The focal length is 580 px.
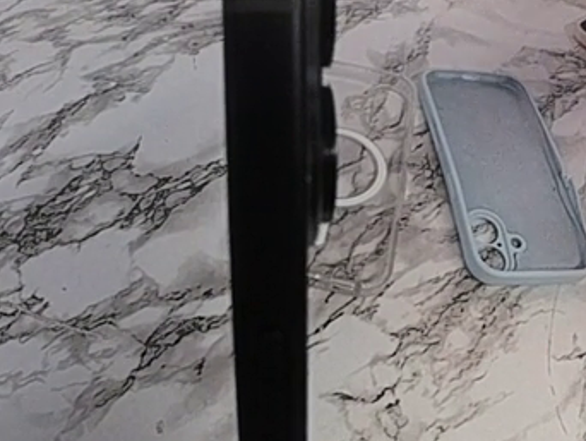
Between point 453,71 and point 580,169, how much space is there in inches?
4.13

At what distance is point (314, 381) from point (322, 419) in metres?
0.017

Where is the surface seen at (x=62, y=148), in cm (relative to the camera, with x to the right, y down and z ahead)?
(-13.0, -4.1, 30.9)

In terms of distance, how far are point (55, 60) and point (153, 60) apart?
67mm

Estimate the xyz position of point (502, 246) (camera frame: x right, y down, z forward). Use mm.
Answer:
(110, 13, 291)

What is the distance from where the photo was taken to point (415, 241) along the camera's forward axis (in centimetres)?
28.9

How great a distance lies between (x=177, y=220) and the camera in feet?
0.938

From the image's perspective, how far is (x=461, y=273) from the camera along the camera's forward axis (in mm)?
280

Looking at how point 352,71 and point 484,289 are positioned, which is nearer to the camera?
point 484,289

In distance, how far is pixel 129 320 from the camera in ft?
0.830

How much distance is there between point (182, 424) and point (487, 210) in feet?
0.632

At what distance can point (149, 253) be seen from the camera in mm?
274

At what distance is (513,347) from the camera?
0.258 m

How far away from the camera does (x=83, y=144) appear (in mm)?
311

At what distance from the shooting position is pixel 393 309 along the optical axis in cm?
26.6

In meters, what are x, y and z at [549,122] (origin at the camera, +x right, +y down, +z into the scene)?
(0.168, -0.064, 0.351)

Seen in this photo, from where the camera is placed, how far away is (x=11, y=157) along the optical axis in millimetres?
303

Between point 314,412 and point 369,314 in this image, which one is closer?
point 314,412

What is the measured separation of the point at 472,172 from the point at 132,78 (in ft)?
0.697

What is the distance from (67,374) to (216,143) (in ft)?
0.489

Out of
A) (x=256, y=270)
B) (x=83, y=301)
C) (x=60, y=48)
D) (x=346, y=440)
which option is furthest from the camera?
(x=60, y=48)

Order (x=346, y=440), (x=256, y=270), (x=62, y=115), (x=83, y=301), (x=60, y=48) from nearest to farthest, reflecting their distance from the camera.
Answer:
1. (x=256, y=270)
2. (x=346, y=440)
3. (x=83, y=301)
4. (x=62, y=115)
5. (x=60, y=48)

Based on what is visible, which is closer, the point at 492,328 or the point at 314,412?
the point at 314,412
